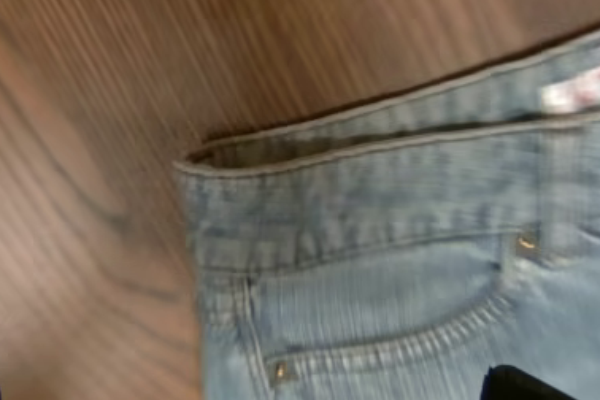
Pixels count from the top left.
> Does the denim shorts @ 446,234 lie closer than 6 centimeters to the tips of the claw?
no
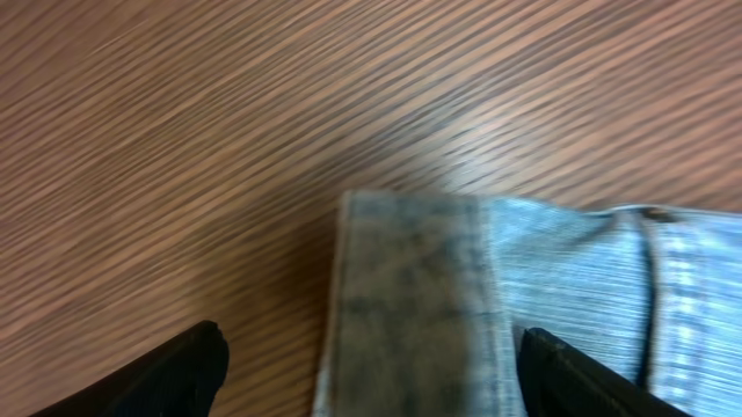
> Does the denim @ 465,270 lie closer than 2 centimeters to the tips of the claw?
no
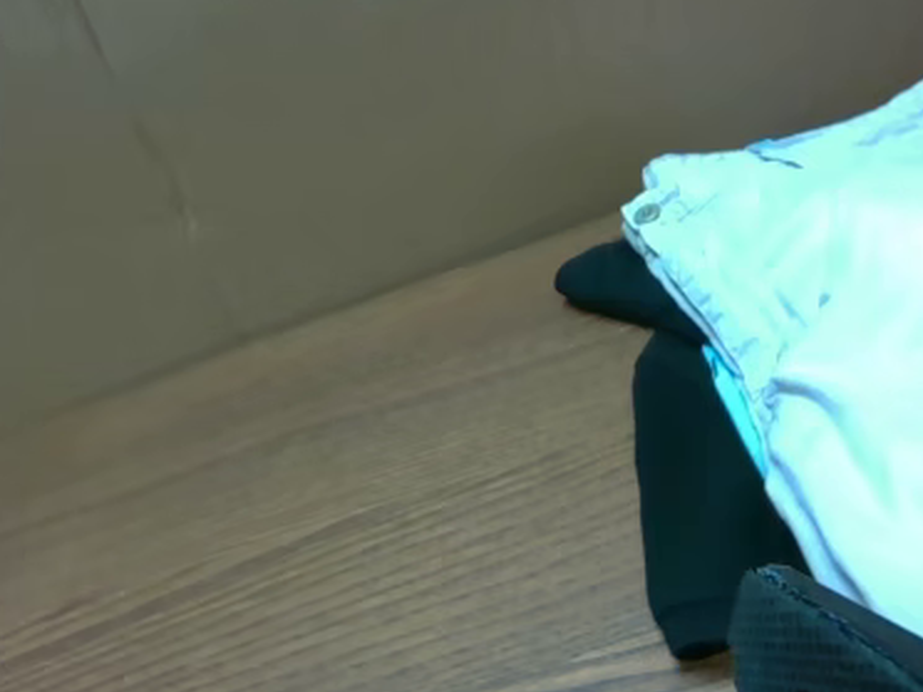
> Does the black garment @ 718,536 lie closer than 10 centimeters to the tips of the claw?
no
